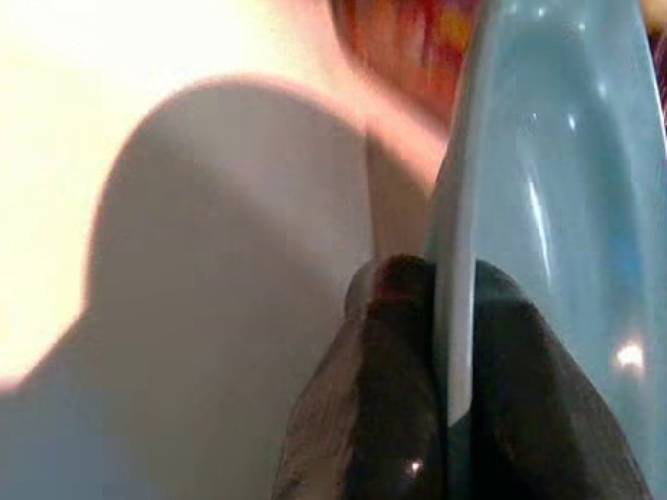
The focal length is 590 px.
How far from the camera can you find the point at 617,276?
206mm

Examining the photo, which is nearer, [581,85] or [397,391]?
[397,391]

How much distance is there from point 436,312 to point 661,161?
18.2 centimetres

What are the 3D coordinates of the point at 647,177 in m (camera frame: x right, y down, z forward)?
(0.117, -0.027, 0.208)

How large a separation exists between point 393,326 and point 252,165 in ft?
0.562

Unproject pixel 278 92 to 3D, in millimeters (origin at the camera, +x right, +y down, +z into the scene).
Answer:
(-26, -76, 284)

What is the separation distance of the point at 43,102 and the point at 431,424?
161 millimetres

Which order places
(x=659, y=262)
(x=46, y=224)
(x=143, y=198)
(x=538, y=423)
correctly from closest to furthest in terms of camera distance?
(x=538, y=423)
(x=46, y=224)
(x=143, y=198)
(x=659, y=262)

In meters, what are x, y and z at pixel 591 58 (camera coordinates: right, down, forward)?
(0.085, -0.063, 0.183)

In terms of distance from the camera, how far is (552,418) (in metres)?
0.059

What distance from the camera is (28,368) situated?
0.129 m

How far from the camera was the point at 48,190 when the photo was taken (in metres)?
0.158

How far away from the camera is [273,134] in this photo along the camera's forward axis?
0.258 metres

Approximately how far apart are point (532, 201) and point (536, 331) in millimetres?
116

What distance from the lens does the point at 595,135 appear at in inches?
7.59

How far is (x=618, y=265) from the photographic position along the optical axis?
0.675 ft

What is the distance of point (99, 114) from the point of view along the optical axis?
188 millimetres

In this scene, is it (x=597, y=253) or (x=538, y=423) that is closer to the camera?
(x=538, y=423)

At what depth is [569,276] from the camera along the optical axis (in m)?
0.190

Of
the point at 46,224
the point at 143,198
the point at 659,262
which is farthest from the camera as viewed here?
the point at 659,262

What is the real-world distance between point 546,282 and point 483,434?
0.420 ft

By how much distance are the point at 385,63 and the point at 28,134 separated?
0.260 metres

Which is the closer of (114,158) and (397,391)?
(397,391)
